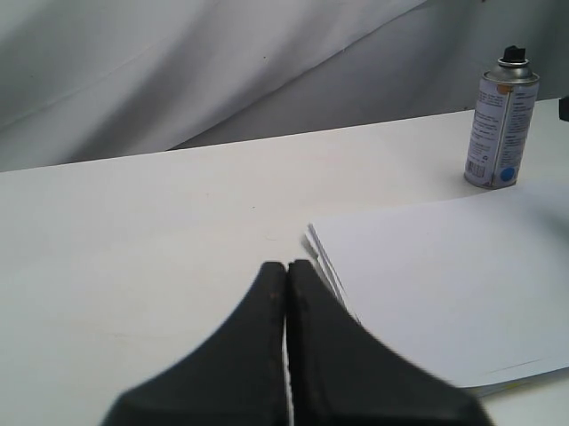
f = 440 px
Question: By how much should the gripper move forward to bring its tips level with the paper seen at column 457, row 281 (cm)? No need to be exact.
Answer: 24 cm

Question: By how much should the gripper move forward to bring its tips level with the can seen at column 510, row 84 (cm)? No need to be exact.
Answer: 38 cm

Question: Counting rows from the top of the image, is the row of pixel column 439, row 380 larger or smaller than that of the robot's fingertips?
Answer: larger

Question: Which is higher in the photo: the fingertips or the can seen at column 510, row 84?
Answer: the can seen at column 510, row 84

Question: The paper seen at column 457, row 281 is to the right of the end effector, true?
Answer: yes

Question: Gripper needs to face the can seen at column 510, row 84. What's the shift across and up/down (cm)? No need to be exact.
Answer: right 24 cm, up 2 cm

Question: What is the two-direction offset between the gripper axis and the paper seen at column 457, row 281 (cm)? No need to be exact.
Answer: right 15 cm, down 14 cm

